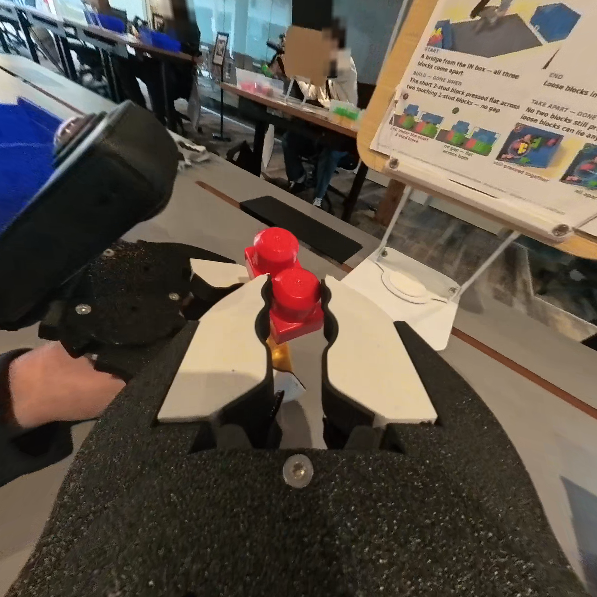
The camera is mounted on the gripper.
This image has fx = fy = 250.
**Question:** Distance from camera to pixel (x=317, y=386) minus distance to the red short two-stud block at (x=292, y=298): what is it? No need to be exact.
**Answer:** Around 0.13 metres, I think.

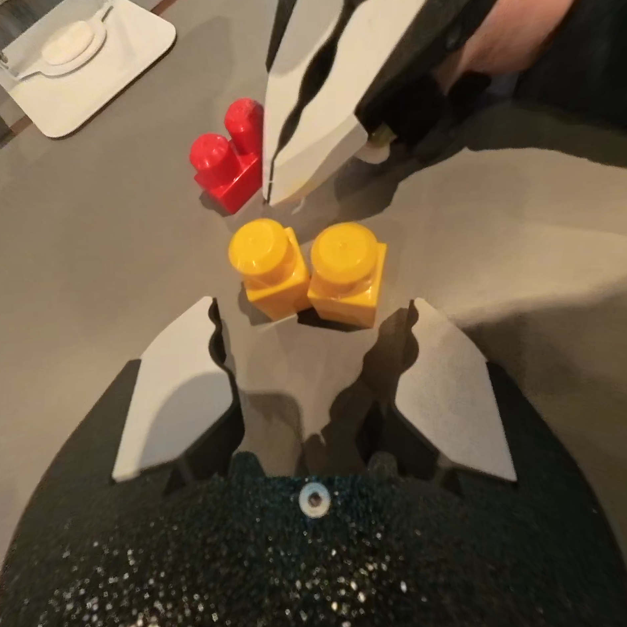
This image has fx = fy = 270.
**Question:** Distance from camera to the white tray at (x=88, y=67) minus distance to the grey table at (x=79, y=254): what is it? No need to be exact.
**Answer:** Around 0.07 metres, I think.

